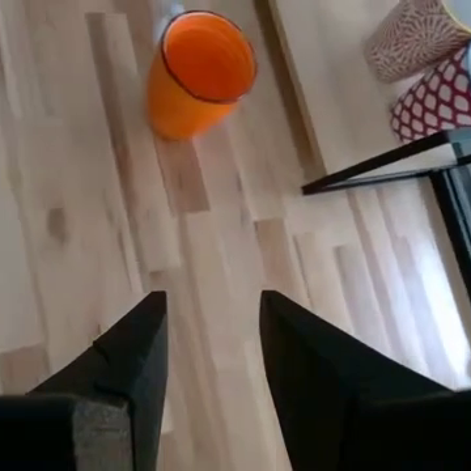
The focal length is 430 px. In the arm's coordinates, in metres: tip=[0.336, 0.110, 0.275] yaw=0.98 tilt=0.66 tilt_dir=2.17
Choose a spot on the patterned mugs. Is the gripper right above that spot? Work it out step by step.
Patterned mugs: at (461, 72)
Spot straight below the gripper: (102, 335)
Offset right in the image ≈ 0.304 m
Offset up in the image ≈ 0.239 m
Image right, in the arm's axes = (cos(yaw), sin(yaw)) = (cos(0.98), sin(0.98)) = (0.557, 0.830)
Image up, in the arm's axes = (-sin(yaw), cos(yaw)) = (-0.830, 0.557)
Move = offset right * image right + offset up * image up = 0.304 * (0.557, 0.830) + 0.239 * (-0.830, 0.557) = (-0.029, 0.385) m
New position = tip + move = (0.336, 0.110) + (-0.029, 0.385) = (0.307, 0.495) m
Distance to move = sqrt((-0.029)^2 + 0.385^2) = 0.386 m
Lined up (within 0.02 m)? 0.386 >= 0.02, so no
